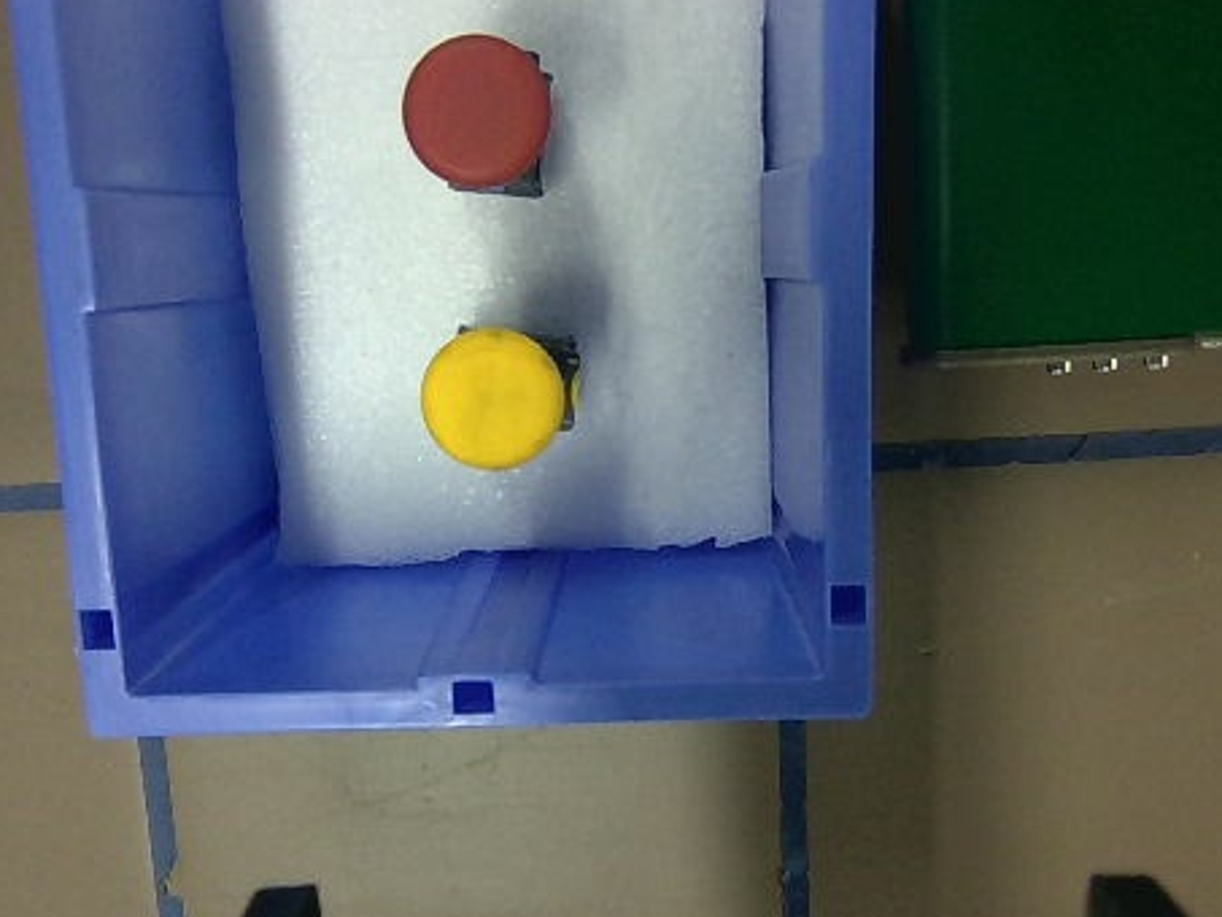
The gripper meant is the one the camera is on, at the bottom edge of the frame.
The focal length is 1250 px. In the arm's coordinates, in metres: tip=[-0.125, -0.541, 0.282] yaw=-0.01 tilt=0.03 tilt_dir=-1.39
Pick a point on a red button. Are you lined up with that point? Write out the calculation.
Red button: at (476, 111)
Going straight down, the gripper lands at: (637, 531)
Gap right in the picture ≈ -0.040 m
Gap up in the picture ≈ 0.124 m
Picture right, in the arm's axes = (cos(yaw), sin(yaw)) = (cos(-0.01), sin(-0.01)) = (1.000, -0.010)
Picture up, in the arm's axes = (-sin(yaw), cos(yaw)) = (0.010, 1.000)
Move = gap right · picture right + gap up · picture up = -0.040 · (1.000, -0.010) + 0.124 · (0.010, 1.000) = (-0.039, 0.124) m
Goal = tip + move = (-0.125, -0.541) + (-0.039, 0.124) = (-0.164, -0.417) m
Distance to move = √((-0.039)² + 0.124²) = 0.130 m
Lined up (within 0.02 m)? 0.130 ≥ 0.02, so no
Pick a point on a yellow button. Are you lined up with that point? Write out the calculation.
Yellow button: at (495, 400)
Going straight down, the gripper lands at: (637, 531)
Gap right in the picture ≈ -0.038 m
Gap up in the picture ≈ 0.050 m
Picture right, in the arm's axes = (cos(yaw), sin(yaw)) = (cos(-0.01), sin(-0.01)) = (1.000, -0.010)
Picture up, in the arm's axes = (-sin(yaw), cos(yaw)) = (0.010, 1.000)
Move = gap right · picture right + gap up · picture up = -0.038 · (1.000, -0.010) + 0.050 · (0.010, 1.000) = (-0.037, 0.050) m
Goal = tip + move = (-0.125, -0.541) + (-0.037, 0.050) = (-0.162, -0.491) m
Distance to move = √((-0.037)² + 0.050²) = 0.062 m
Lined up (within 0.02 m)? 0.062 ≥ 0.02, so no
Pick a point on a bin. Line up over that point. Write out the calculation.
Bin: at (136, 357)
Going straight down, the gripper lands at: (637, 531)
Gap right in the picture ≈ -0.136 m
Gap up in the picture ≈ 0.064 m
Picture right, in the arm's axes = (cos(yaw), sin(yaw)) = (cos(-0.01), sin(-0.01)) = (1.000, -0.010)
Picture up, in the arm's axes = (-sin(yaw), cos(yaw)) = (0.010, 1.000)
Move = gap right · picture right + gap up · picture up = -0.136 · (1.000, -0.010) + 0.064 · (0.010, 1.000) = (-0.135, 0.065) m
Goal = tip + move = (-0.125, -0.541) + (-0.135, 0.065) = (-0.260, -0.476) m
Distance to move = √((-0.135)² + 0.065²) = 0.150 m
Already lined up (within 0.02 m)? 0.150 ≥ 0.02, so no
